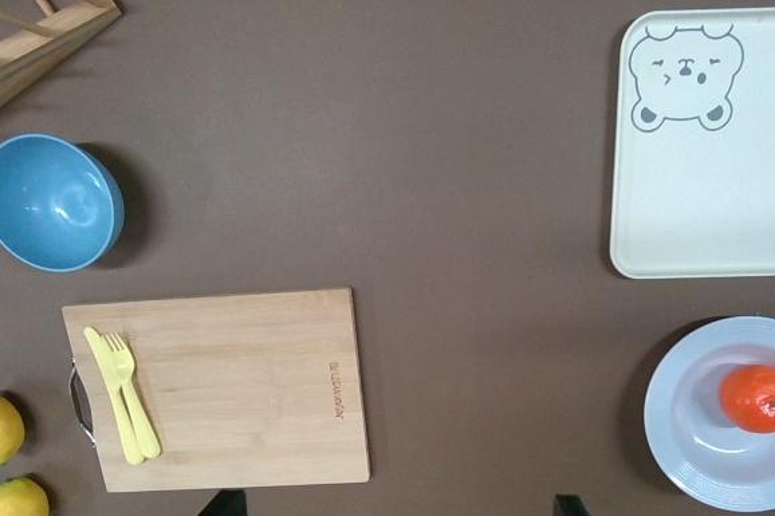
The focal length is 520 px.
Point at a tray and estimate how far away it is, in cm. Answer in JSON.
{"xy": [738, 177], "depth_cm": 55.2}
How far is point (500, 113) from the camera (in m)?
0.541
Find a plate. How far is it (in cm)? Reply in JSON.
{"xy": [738, 469], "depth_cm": 62.1}
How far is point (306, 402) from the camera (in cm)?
60.8
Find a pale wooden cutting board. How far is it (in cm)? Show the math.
Position in the image: (248, 378)
Endpoints: (90, 401), (359, 384)
Span in pixels = sqrt((359 - 90)^2 + (401 - 384)^2) = 270 px
True span: about 32.2 cm
Distance = focal length * true span / span in pixels = 520 * 32.2 / 270 = 62.0 cm
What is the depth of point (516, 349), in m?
0.603
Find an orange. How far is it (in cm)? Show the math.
Position in the image: (760, 398)
Endpoints: (760, 365), (760, 432)
Span in pixels = 432 - 365 = 67 px
True span: about 7.4 cm
Distance = focal length * true span / span in pixels = 520 * 7.4 / 67 = 57.4 cm
